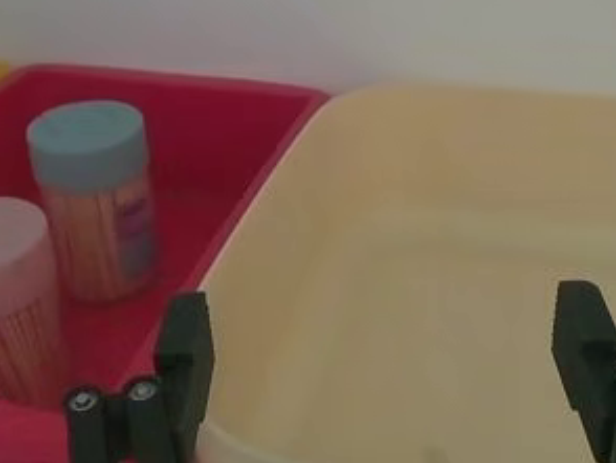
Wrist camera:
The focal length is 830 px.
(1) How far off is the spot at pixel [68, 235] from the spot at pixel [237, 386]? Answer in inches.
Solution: Looks like 4.5 in.
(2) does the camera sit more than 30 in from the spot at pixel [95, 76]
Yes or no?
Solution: no
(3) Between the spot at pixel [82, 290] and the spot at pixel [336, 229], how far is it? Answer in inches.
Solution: About 4.8 in apart.
